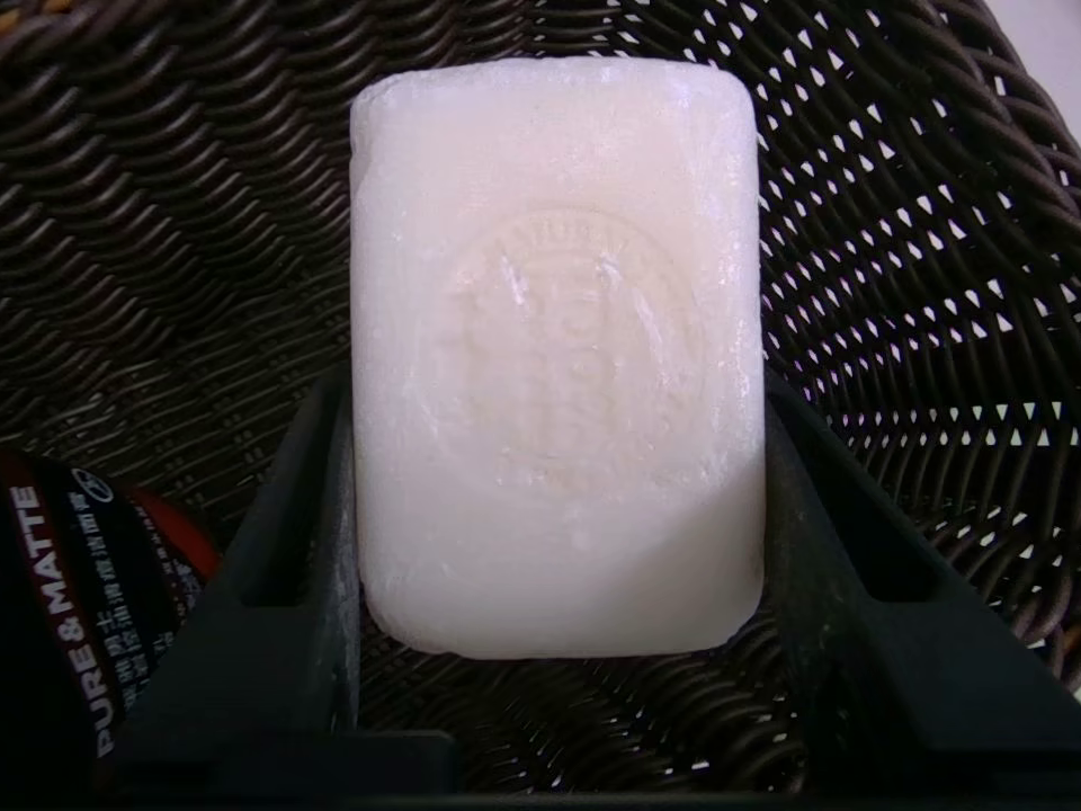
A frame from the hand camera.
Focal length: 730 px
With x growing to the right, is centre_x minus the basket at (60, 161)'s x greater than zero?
yes
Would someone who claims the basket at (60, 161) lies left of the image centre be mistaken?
no
